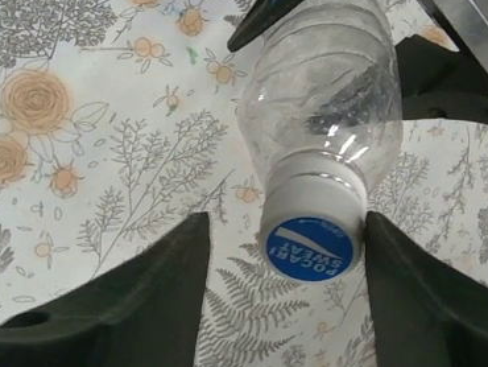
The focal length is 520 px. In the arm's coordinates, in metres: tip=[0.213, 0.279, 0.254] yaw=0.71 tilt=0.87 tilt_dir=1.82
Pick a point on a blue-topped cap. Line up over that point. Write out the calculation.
Blue-topped cap: at (311, 235)
Spot straight below the gripper: (285, 224)
Error right in the image ~ 0.000 m
Error up in the image ~ 0.000 m
Image right, in the arm's axes = (cos(yaw), sin(yaw)) = (cos(0.71), sin(0.71)) = (0.758, 0.652)
Image up, in the arm's axes = (-sin(yaw), cos(yaw)) = (-0.652, 0.758)
Move = error right * image right + error up * image up = 0.000 * (0.758, 0.652) + 0.000 * (-0.652, 0.758) = (0.000, 0.000) m
Target = tip + move = (0.213, 0.279) + (0.000, 0.000) = (0.213, 0.279) m
Distance to move = sqrt(0.000**2 + 0.000**2) = 0.000 m
Lined up before the move (within 0.02 m)? 0.000 < 0.02, so yes
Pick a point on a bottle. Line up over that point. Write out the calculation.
Bottle: at (323, 106)
Spot straight below the gripper: (285, 224)
Error right in the image ~ 0.023 m
Error up in the image ~ 0.033 m
Image right, in the arm's axes = (cos(yaw), sin(yaw)) = (cos(0.71), sin(0.71)) = (0.758, 0.652)
Image up, in the arm's axes = (-sin(yaw), cos(yaw)) = (-0.652, 0.758)
Move = error right * image right + error up * image up = 0.023 * (0.758, 0.652) + 0.033 * (-0.652, 0.758) = (-0.004, 0.040) m
Target = tip + move = (0.213, 0.279) + (-0.004, 0.040) = (0.209, 0.319) m
Distance to move = sqrt((-0.004)**2 + 0.040**2) = 0.040 m
Lined up before the move (within 0.02 m)? 0.040 >= 0.02, so no
